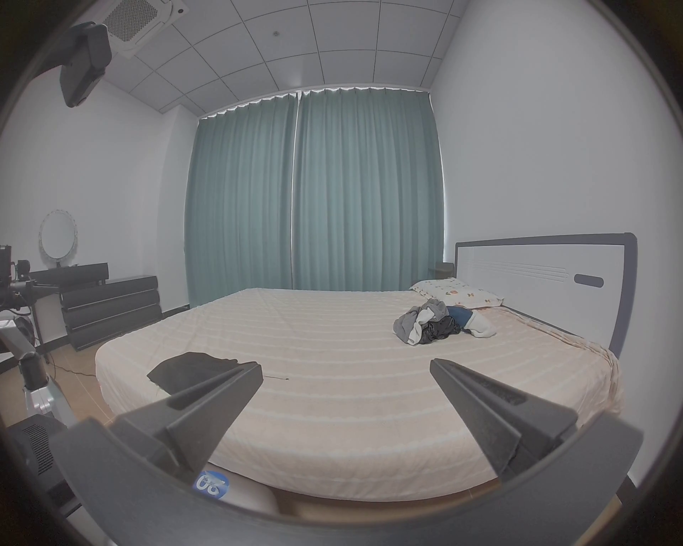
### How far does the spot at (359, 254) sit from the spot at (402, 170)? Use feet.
3.5

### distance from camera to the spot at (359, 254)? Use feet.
6.4

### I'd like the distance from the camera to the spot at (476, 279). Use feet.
4.1

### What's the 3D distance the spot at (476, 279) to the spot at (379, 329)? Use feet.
3.3

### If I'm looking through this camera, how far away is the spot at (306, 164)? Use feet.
6.1

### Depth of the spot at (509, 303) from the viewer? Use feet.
2.9

